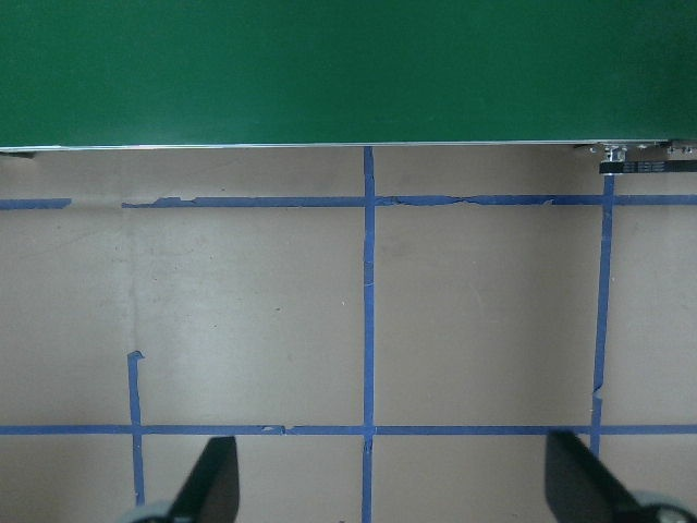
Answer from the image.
the spot at pixel (185,153) distance to camera - 19.6 inches
the spot at pixel (662,101) depth from viewpoint - 16.4 inches
the spot at pixel (428,357) to the spot at pixel (185,153) dist - 12.6 inches
dist the spot at pixel (662,101) to the spot at pixel (366,333) - 13.2 inches
estimated 3D distance, the spot at pixel (117,375) to the spot at pixel (227,232) - 7.6 inches
